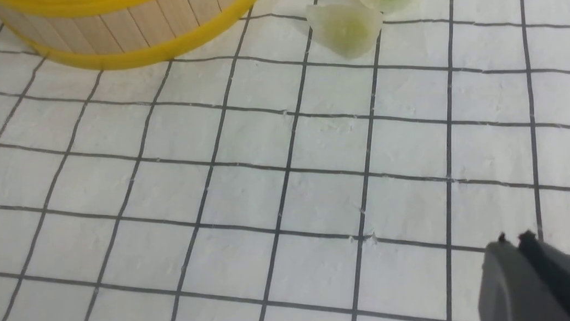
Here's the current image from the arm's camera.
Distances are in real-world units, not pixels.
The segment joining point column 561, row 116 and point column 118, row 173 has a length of 27.2 cm.
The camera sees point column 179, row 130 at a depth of 32.7 cm.
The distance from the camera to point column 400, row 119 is 30.5 cm.
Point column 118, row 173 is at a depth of 31.9 cm.
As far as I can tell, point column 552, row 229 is 25.9 cm from the camera.
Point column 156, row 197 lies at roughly 30.7 cm from the camera.
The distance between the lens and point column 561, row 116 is 28.8 cm.
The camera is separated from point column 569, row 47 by 30.9 cm.
